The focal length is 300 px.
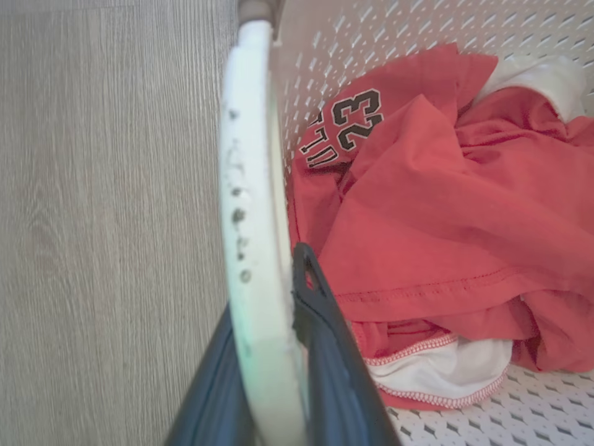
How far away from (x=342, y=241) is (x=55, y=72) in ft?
1.202

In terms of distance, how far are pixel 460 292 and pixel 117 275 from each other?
0.315 meters

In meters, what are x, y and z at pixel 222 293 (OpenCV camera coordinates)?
(-0.080, 0.075, 0.324)

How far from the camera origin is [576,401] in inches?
6.67

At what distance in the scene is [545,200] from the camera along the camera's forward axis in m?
0.165

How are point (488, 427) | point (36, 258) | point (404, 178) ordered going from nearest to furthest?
point (404, 178)
point (488, 427)
point (36, 258)

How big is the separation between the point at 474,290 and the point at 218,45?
34.5 centimetres

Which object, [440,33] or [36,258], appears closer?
[440,33]

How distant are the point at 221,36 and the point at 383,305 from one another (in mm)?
335

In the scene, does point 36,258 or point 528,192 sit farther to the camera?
point 36,258

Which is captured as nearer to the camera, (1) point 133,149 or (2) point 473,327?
(2) point 473,327

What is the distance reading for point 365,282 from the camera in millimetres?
155

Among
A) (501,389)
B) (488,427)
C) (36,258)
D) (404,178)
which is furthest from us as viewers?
(36,258)

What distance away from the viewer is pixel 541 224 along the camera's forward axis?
139 millimetres

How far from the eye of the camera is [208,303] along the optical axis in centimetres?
32.2

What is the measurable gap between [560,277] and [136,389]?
1.242ft

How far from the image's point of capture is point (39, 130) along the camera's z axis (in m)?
0.303

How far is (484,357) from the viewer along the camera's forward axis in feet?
0.581

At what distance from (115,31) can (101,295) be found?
0.290 metres

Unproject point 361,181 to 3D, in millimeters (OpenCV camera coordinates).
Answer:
(32, -21, 152)

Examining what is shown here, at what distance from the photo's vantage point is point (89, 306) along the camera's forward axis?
0.312 m

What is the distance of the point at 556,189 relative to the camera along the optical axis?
0.168 meters

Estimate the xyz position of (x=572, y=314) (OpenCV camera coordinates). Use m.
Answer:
(0.154, 0.051, 0.167)
